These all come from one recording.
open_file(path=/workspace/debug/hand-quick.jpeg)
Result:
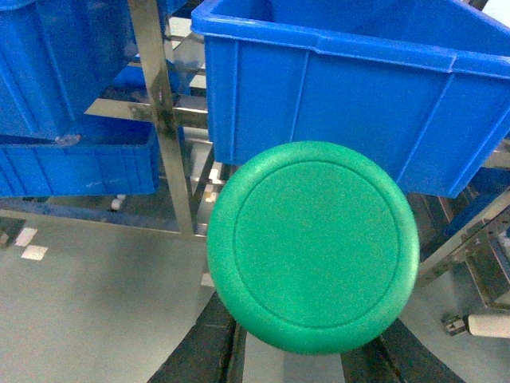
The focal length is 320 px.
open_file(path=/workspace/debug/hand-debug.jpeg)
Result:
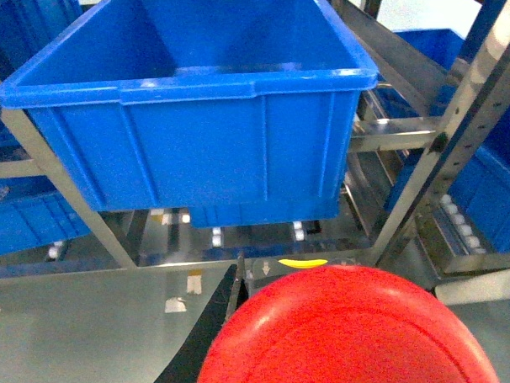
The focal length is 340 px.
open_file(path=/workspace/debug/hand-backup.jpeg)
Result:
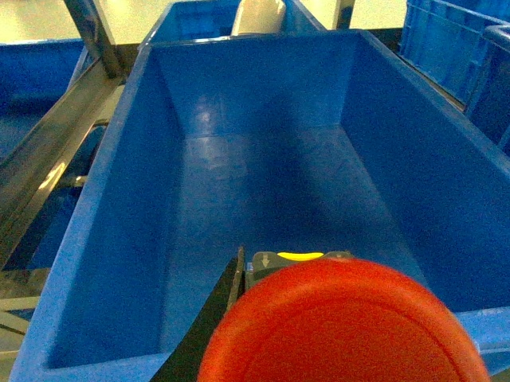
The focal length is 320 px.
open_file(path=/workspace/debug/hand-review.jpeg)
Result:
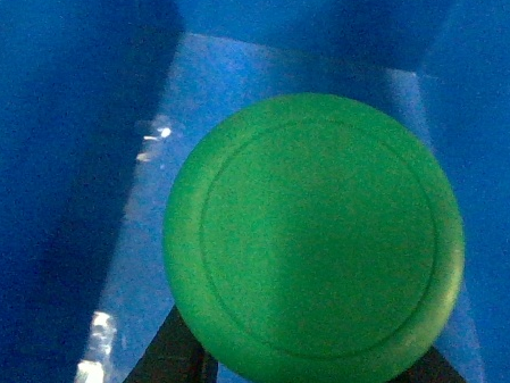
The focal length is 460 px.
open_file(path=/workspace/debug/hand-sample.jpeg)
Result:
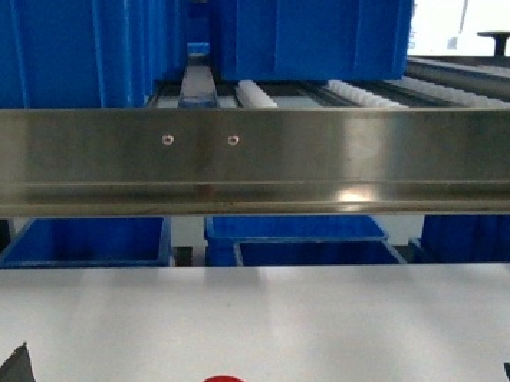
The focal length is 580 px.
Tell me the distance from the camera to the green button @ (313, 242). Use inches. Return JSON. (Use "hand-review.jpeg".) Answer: {"answer_in": 2.5}
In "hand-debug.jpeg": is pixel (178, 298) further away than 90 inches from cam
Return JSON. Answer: {"answer": false}
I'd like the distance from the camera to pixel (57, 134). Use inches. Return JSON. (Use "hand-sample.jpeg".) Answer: {"answer_in": 19.6}
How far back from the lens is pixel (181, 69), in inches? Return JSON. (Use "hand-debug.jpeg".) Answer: {"answer_in": 30.2}
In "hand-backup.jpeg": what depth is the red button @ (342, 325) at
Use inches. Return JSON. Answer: {"answer_in": 2.3}
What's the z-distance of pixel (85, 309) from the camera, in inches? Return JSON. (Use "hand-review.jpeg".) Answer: {"answer_in": 11.7}
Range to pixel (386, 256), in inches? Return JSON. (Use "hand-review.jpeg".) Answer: {"answer_in": 2.6}
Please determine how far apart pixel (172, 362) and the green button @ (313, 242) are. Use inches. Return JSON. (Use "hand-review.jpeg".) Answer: {"answer_in": 1.1}
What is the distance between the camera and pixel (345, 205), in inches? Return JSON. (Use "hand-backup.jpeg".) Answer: {"answer_in": 18.7}
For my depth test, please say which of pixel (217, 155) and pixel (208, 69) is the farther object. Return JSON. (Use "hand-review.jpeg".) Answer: {"answer": "pixel (208, 69)"}
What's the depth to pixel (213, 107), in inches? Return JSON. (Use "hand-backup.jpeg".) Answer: {"answer_in": 22.5}
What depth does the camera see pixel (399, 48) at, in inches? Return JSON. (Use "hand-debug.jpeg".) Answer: {"answer_in": 29.5}
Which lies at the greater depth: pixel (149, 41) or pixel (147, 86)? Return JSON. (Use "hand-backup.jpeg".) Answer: {"answer": "pixel (149, 41)"}
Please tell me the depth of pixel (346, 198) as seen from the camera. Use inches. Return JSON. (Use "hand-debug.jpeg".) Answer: {"answer_in": 42.3}
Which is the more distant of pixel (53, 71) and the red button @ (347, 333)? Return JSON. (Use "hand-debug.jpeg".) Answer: {"answer": "pixel (53, 71)"}
